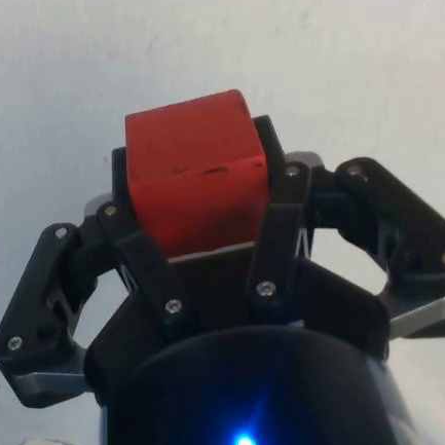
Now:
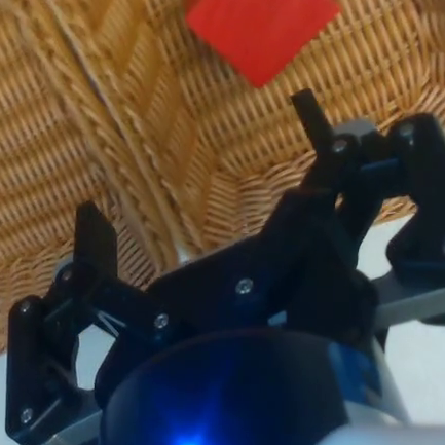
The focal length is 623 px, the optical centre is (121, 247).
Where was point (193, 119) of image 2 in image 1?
out of view
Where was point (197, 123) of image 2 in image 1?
out of view
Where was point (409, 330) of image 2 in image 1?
[439, 26]
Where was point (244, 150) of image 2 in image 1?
out of view
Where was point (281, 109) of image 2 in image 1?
out of view
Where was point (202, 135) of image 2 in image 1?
out of view
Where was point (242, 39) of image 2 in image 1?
out of view
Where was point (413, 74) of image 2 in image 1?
out of view
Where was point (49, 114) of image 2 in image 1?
out of view
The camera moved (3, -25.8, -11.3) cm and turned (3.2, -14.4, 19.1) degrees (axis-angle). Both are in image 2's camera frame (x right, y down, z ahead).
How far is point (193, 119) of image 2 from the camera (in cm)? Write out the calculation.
In image 1: out of view, so can't triangulate
Depth by eye ≈ 37.7 cm
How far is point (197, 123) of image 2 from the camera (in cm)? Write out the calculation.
In image 1: out of view, so can't triangulate
Depth by eye ≈ 37.9 cm
